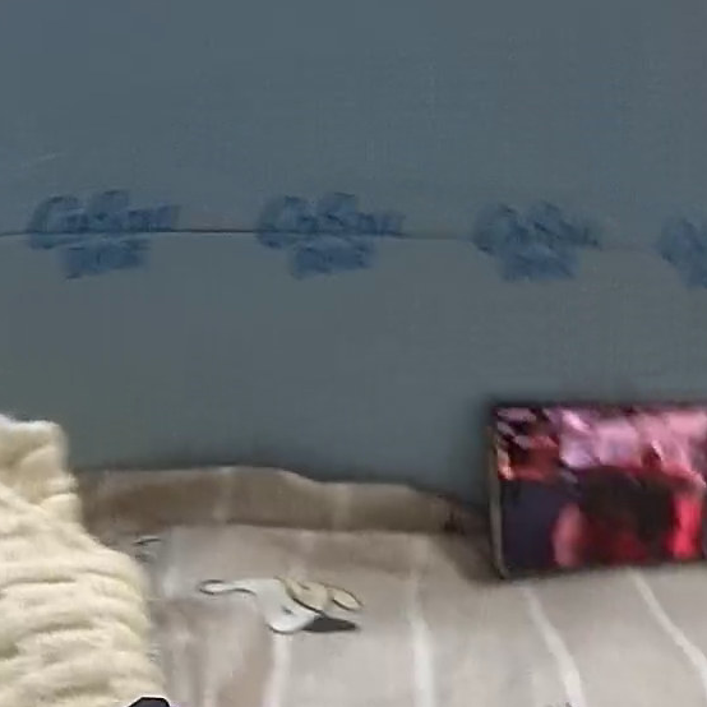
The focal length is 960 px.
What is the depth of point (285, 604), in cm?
31.6
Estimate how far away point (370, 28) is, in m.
0.327
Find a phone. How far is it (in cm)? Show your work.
Location: (587, 483)
Opposite edges: (642, 405), (645, 564)
Size in the image = √((645 - 642)² + (564 - 405)²) = 159 px
Real size ≈ 6.9 cm
Distance from the camera = focal length · real size / size in the image = 960 · 6.9 / 159 = 41.7 cm
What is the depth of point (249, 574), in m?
0.325
